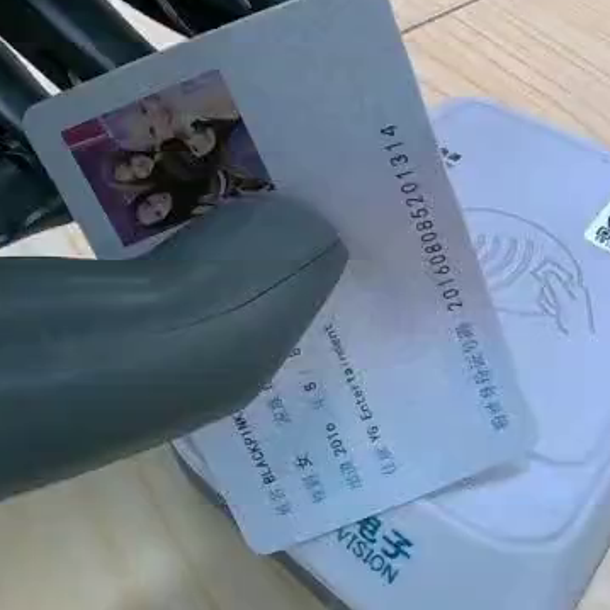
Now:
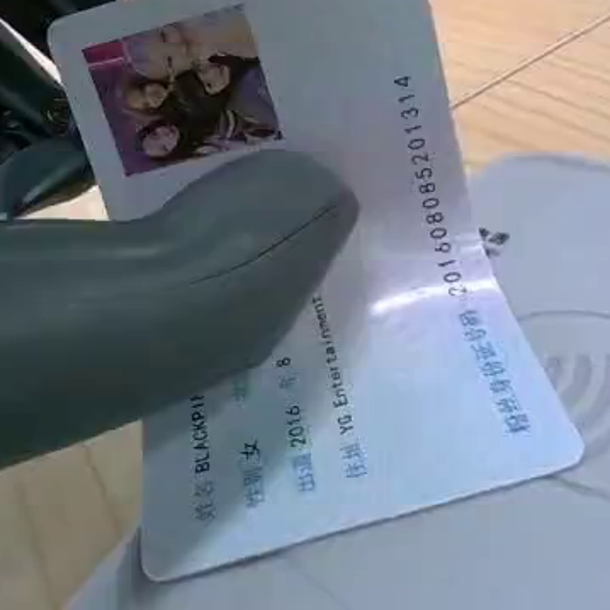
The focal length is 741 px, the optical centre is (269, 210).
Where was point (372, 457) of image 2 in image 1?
moved
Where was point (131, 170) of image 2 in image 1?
moved
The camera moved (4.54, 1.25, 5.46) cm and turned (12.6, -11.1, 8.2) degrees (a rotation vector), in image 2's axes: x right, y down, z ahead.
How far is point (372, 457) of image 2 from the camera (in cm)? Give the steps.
Same point in image 1: it moved, so can't triangulate
Estimated depth ≈ 9.6 cm
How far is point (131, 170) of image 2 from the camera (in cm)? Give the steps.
Same point in image 1: it moved, so can't triangulate
Estimated depth ≈ 12.0 cm
